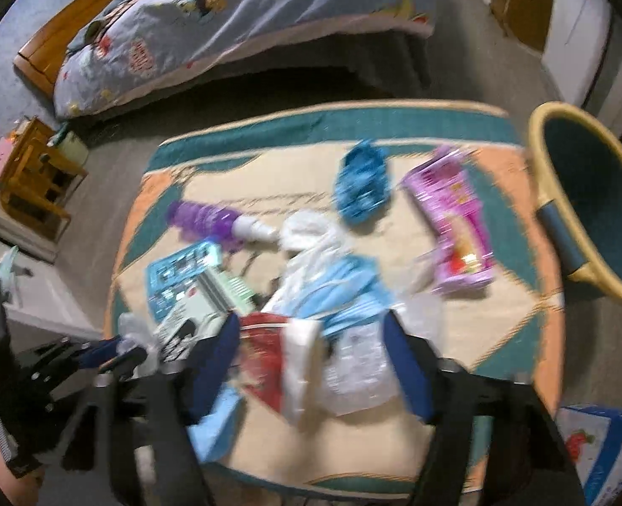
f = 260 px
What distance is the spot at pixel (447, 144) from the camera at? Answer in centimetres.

about 22.3 cm

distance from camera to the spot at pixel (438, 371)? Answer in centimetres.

about 7.2 cm

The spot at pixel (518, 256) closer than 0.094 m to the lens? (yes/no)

no

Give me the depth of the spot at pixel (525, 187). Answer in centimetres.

about 18.3 cm

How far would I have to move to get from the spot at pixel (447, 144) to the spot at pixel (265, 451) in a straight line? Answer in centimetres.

about 33.6 cm

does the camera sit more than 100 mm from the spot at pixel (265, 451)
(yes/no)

yes

